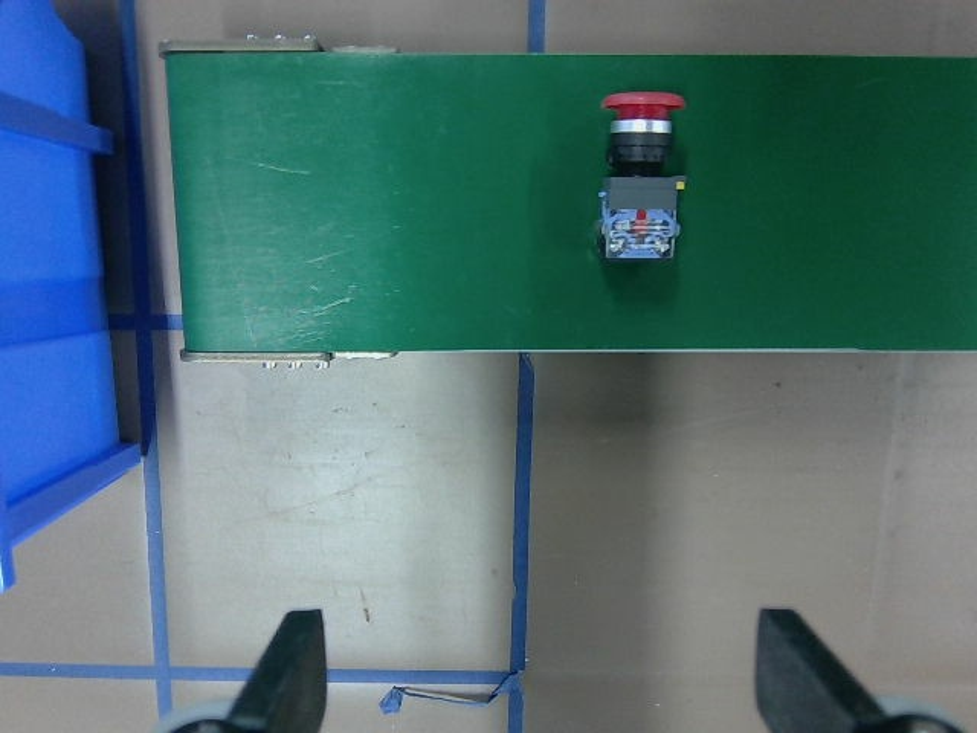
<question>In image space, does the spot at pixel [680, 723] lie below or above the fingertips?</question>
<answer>The spot at pixel [680, 723] appears below the fingertips in the picture.</answer>
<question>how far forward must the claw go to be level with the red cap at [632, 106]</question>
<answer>20.7 centimetres more.</answer>
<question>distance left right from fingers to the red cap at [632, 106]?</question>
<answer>It's 5.5 centimetres right.</answer>
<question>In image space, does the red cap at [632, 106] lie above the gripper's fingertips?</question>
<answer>Yes.</answer>
